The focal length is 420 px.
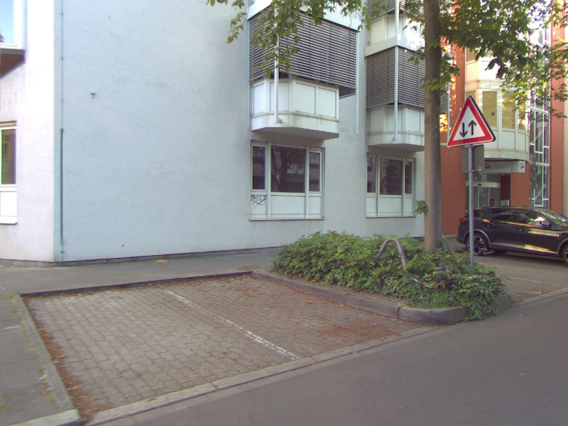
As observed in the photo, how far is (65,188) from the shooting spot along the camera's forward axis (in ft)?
28.4

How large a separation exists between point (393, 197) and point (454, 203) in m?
4.35

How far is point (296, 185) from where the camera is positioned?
50.9 ft

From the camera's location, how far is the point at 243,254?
1059 cm

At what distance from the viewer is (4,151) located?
1123 centimetres

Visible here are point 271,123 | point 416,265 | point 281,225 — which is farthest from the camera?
point 281,225

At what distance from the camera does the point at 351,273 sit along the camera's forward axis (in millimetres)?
7050

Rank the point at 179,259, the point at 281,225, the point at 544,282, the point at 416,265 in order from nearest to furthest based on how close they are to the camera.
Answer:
1. the point at 416,265
2. the point at 544,282
3. the point at 179,259
4. the point at 281,225

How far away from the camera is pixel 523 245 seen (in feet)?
39.3

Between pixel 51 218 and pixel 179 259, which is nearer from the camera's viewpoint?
pixel 51 218

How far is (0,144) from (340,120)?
9825mm

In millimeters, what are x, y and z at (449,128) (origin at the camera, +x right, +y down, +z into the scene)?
(2788, -1361, 7018)

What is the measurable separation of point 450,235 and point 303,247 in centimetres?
1159

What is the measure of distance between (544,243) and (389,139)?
5271mm

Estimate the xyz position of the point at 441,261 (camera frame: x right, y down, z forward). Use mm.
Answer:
(2438, 716, 6520)

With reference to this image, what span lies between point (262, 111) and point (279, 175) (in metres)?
5.18

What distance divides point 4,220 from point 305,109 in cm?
753

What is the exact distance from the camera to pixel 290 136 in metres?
12.3

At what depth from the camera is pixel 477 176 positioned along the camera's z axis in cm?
2231

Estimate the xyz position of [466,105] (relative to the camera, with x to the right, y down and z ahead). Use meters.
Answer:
(2.95, -1.68, 6.78)

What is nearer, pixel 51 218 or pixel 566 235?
pixel 51 218

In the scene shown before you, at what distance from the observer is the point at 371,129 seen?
46.0 ft

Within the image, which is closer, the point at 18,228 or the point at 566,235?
the point at 18,228
